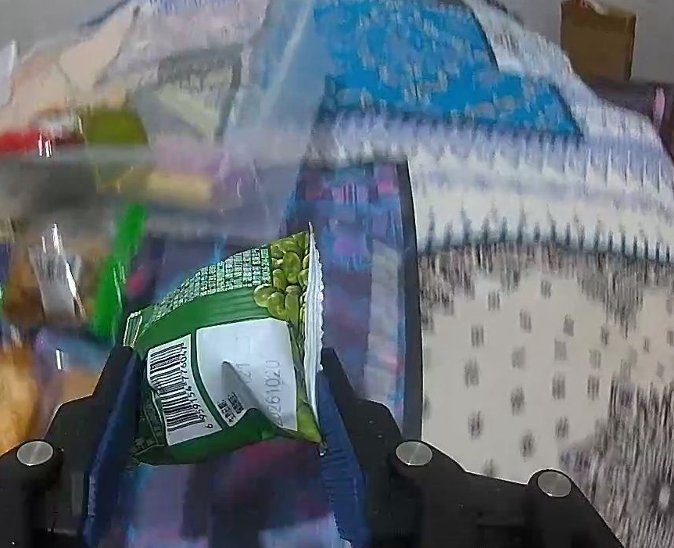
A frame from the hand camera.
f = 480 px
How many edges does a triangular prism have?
A triangular prism has nine edges.
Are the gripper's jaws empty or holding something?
The jaws are holding something between them.
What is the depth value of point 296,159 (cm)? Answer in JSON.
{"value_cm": 28.1}
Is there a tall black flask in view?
No, there is no tall black flask in view.
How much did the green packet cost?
Can't tell from the photo.
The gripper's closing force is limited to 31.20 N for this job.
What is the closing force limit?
The closing force limit is 31.20 N.
